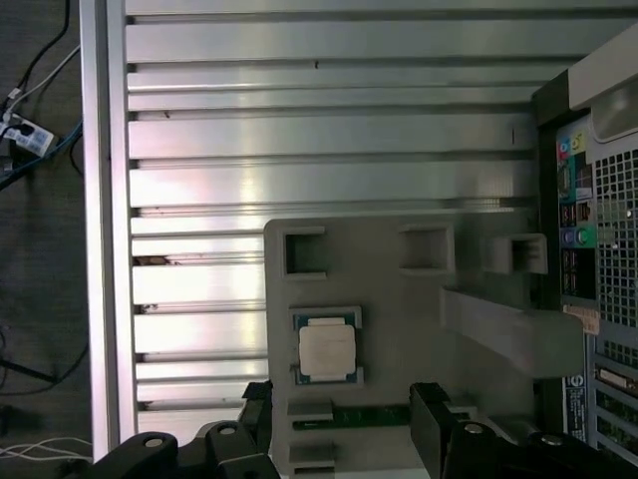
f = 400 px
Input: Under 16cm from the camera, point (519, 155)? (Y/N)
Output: N.
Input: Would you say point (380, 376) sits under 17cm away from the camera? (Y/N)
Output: N.
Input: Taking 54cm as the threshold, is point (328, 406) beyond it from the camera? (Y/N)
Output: N.
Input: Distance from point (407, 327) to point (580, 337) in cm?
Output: 14.9cm.
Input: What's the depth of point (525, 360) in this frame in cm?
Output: 18.7cm.
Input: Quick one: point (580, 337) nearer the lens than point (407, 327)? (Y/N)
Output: Y.
